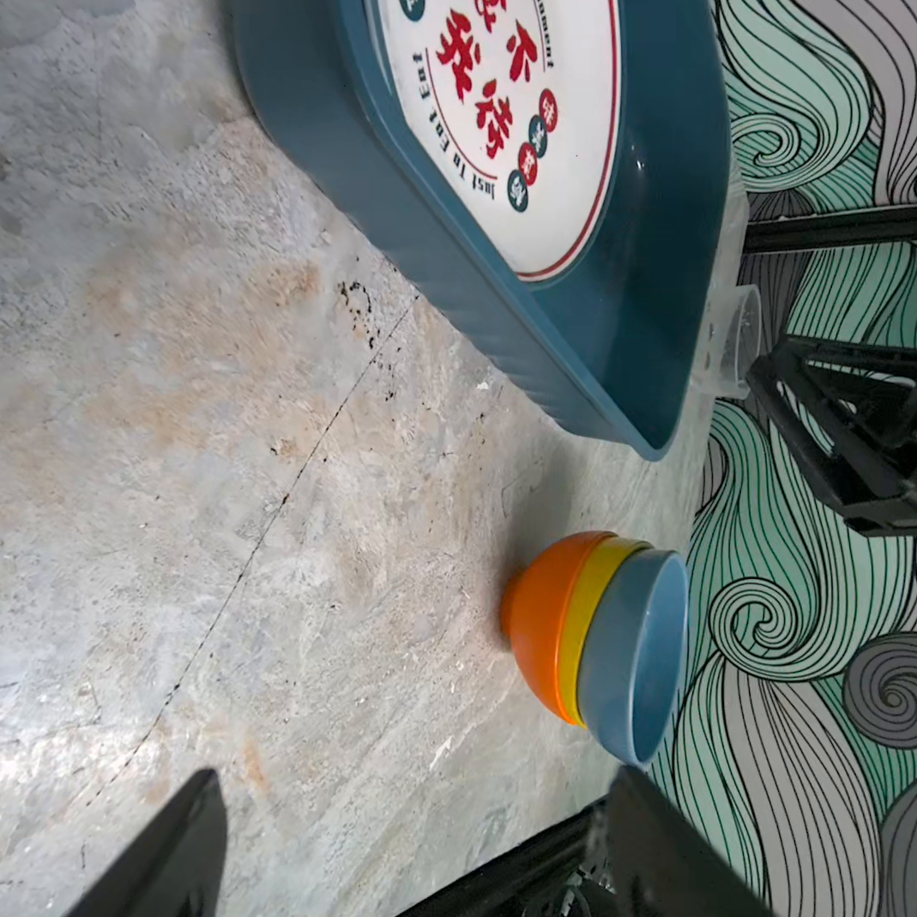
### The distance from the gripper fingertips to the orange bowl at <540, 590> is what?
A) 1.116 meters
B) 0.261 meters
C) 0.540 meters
B

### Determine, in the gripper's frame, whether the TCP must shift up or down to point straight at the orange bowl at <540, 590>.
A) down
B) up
A

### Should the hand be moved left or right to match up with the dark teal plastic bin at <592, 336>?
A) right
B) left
A

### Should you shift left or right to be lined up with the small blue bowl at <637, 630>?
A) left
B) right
B

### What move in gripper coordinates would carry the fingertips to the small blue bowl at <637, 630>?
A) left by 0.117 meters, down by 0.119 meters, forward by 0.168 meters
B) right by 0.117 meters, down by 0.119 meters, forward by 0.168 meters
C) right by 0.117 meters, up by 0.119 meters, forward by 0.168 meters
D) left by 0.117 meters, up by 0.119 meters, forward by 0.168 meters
B

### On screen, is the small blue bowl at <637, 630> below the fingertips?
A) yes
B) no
B

